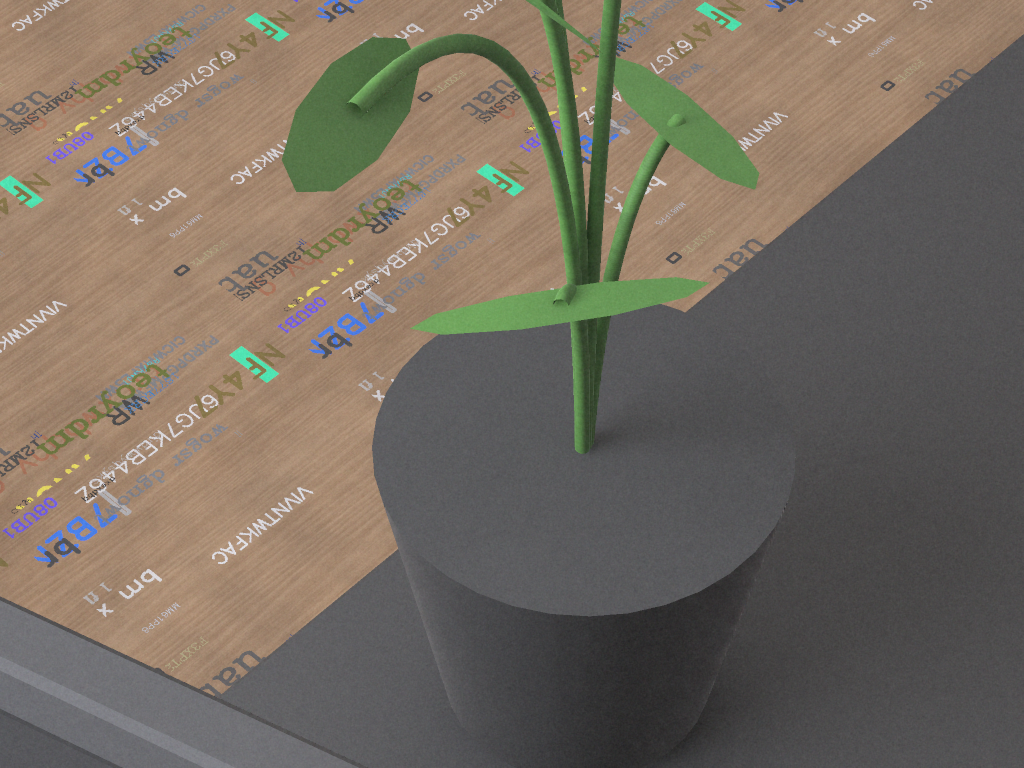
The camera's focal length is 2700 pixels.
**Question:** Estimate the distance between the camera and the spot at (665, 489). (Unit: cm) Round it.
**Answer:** Approx. 72 cm.

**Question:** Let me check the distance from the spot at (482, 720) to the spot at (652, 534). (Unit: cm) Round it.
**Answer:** Approx. 9 cm.

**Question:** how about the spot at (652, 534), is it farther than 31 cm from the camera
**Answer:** Yes.

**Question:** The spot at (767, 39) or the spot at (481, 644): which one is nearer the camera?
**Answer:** The spot at (481, 644).

